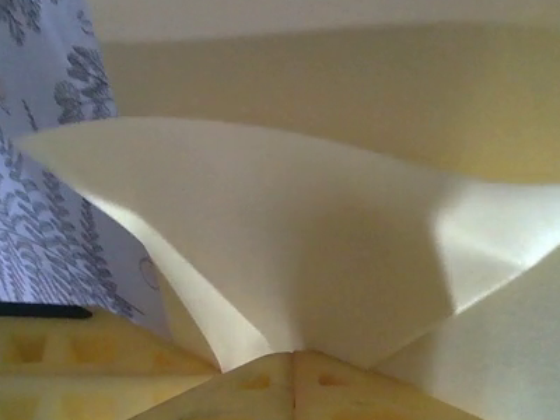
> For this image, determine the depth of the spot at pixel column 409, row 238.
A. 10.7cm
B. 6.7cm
B.
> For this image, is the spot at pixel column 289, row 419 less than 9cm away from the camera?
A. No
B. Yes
B.
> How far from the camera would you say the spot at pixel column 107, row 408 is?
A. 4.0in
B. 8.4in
A.
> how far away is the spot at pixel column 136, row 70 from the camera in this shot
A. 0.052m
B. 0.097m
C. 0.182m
B.
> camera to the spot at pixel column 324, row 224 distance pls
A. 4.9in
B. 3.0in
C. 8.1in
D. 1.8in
B.
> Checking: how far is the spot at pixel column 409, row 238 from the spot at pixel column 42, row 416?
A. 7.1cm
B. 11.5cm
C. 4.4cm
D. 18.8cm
A.
